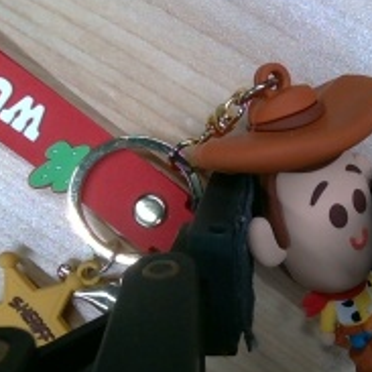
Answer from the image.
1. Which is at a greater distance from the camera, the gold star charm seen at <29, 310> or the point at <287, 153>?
gold star charm seen at <29, 310>
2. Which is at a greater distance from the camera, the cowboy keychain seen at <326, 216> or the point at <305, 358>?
point at <305, 358>
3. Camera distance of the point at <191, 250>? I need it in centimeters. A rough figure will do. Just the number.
7
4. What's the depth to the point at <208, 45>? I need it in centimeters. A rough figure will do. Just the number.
11
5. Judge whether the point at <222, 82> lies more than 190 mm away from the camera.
No.
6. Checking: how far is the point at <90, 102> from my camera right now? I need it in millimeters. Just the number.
112
